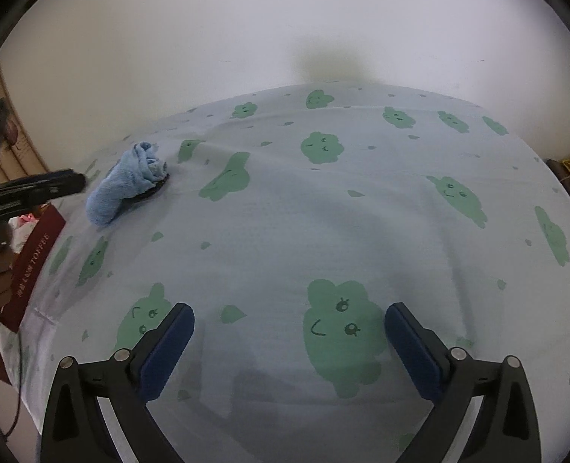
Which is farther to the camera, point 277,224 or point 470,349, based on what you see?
point 277,224

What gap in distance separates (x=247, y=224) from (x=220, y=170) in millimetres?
93

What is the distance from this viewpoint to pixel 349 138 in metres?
0.232

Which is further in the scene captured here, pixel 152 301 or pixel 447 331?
pixel 152 301

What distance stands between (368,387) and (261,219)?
0.134 meters

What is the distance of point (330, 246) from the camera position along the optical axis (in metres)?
0.146

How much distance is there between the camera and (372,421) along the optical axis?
7.5cm

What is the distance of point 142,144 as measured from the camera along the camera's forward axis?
0.731 feet

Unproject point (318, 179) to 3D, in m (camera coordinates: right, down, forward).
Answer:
(0.028, -0.045, 0.193)

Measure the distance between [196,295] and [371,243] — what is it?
118 mm

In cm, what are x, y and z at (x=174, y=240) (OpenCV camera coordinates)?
(-9.2, 0.7, 17.9)

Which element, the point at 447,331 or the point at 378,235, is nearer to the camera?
the point at 447,331

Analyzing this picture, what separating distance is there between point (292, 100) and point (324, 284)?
1.054ft

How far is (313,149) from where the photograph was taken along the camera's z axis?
229 mm

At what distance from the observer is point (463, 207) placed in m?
0.144

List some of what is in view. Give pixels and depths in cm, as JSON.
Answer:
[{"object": "blue cloth", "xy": [121, 181], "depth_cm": 20.7}]

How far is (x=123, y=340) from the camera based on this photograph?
12.4cm

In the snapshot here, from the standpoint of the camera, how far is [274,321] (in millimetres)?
121
